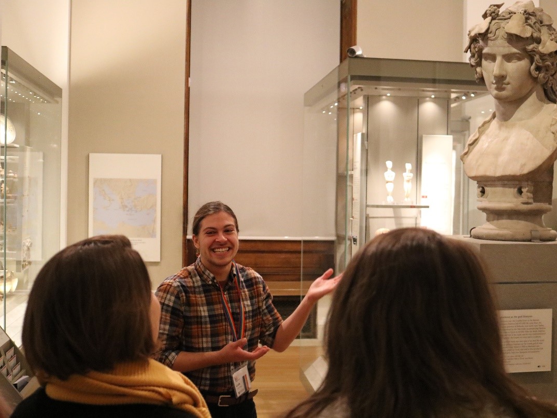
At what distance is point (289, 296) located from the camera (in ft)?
24.1

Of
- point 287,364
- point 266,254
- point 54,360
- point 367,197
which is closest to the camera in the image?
point 54,360

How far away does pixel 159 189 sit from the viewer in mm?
6033

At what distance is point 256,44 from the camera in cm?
760

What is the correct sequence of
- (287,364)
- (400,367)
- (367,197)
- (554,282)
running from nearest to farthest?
(400,367) → (554,282) → (367,197) → (287,364)

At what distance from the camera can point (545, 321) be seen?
2.98 meters

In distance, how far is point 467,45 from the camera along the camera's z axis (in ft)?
10.6

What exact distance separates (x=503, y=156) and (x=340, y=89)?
1.63 m

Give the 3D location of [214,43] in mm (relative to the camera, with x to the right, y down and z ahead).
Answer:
(-810, -2098, 7525)

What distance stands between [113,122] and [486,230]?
4.18 metres

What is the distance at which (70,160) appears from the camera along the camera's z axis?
6011 millimetres

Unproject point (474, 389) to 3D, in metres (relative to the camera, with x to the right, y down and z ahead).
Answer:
(0.36, 0.33, 1.08)

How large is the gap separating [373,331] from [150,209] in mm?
5166

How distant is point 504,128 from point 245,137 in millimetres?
4760

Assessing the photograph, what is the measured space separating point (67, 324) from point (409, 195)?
3.63 metres

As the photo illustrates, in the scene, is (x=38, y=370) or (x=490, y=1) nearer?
(x=38, y=370)

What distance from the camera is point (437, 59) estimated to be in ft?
20.8

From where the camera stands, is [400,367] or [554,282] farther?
[554,282]

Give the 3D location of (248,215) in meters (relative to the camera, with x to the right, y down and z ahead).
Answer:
(-0.38, 0.08, 7.62)

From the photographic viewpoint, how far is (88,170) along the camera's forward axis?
237 inches

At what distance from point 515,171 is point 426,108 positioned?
5.48ft

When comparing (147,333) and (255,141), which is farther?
(255,141)

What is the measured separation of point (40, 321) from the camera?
51.3 inches
